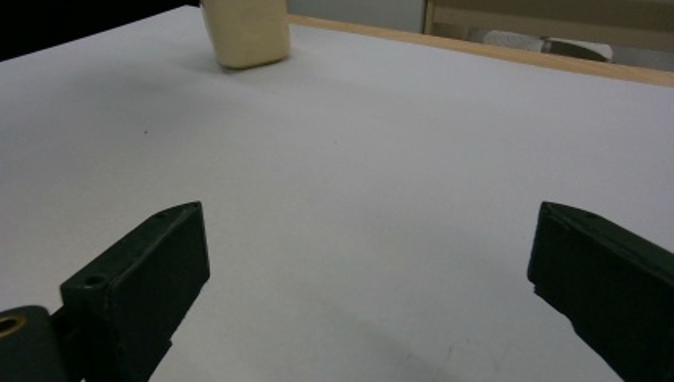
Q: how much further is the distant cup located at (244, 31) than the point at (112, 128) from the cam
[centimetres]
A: about 4.7 centimetres
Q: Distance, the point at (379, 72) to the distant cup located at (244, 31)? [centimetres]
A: about 14.2 centimetres
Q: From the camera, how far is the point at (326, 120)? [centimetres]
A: about 28.9 centimetres
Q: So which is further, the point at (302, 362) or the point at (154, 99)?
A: the point at (154, 99)
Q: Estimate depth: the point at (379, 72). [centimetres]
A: about 35.1 centimetres
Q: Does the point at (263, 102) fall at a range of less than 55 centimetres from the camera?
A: yes
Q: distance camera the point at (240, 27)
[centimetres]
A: about 34.4 centimetres
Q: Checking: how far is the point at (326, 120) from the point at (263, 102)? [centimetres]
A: about 7.0 centimetres
